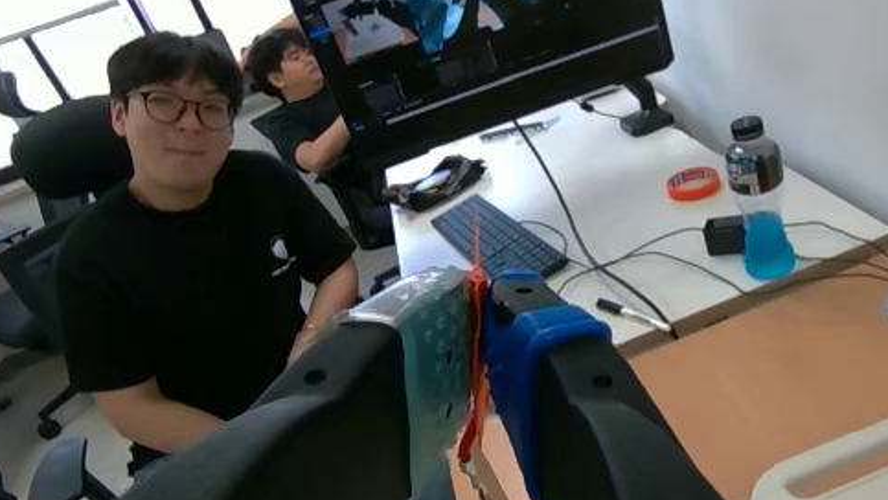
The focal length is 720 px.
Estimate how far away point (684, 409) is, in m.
0.832
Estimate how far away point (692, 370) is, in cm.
88.3
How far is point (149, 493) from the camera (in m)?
0.067
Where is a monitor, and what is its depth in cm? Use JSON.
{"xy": [475, 17], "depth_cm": 123.2}
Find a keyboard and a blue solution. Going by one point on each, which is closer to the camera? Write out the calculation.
Keyboard: at (508, 247), depth ≈ 125.2 cm
Blue solution: at (769, 258), depth ≈ 97.3 cm
Depths: 97.3 < 125.2
Answer: blue solution
